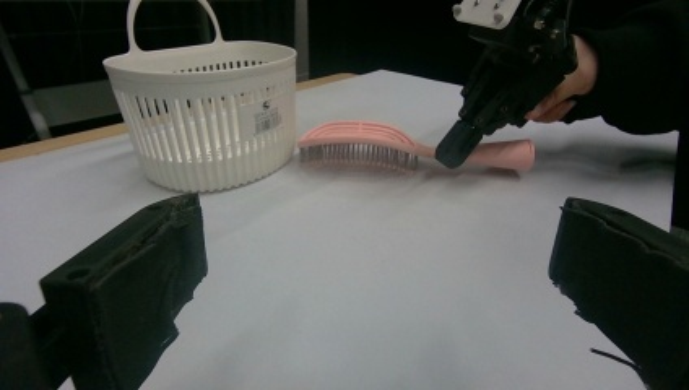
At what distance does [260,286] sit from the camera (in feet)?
0.699

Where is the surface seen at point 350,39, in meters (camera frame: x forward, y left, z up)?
(1.345, -0.021, 0.595)

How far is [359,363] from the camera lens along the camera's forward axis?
0.172m

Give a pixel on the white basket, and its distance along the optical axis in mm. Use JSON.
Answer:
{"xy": [205, 114], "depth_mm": 263}

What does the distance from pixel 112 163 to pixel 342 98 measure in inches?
13.21

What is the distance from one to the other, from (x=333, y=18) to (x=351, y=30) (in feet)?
0.399

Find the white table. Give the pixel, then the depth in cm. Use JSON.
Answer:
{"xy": [366, 285], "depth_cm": 21.7}

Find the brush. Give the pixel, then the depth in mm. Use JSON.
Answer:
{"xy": [382, 147], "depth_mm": 341}

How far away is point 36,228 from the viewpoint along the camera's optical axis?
0.830 feet

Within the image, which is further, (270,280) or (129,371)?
(270,280)

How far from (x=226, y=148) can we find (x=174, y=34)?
178.7cm

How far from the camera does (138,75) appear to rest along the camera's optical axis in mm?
244

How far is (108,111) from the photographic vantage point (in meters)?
1.575

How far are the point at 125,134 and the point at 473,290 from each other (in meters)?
0.438

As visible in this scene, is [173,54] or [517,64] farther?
[173,54]

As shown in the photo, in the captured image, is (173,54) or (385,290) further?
(173,54)

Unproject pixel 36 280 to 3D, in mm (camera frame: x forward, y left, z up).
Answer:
(208, 183, -50)

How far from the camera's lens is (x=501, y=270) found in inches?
9.16

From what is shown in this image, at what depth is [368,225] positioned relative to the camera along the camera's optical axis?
0.890 ft

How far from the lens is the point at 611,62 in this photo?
297 mm
